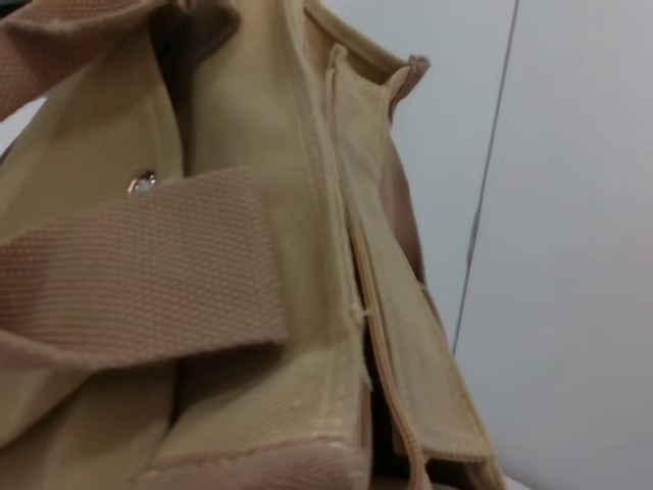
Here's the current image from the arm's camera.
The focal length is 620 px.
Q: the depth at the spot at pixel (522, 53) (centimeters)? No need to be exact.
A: 53 cm.
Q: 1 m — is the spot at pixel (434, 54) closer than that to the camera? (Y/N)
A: Y.
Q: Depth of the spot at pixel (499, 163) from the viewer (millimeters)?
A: 535 mm.
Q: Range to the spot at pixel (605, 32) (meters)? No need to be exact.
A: 0.48 m.
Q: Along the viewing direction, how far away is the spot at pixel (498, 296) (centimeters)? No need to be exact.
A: 52 cm.
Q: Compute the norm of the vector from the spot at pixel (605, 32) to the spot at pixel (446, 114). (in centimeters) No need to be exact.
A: 15 cm.
